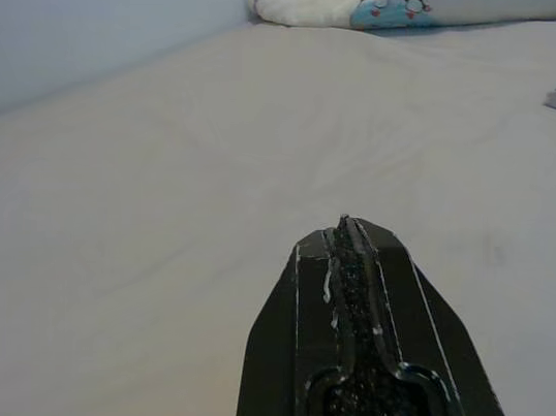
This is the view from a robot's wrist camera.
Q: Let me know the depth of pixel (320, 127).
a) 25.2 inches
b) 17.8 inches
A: b)
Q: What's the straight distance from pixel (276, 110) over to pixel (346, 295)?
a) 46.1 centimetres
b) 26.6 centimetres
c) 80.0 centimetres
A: a)
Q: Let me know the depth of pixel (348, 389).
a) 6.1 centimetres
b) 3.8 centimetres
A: a)
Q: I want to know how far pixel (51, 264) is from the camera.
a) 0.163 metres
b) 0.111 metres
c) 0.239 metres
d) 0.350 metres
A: d)
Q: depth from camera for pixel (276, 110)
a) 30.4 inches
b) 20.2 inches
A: b)
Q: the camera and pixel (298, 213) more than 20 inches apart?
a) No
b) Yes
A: a)
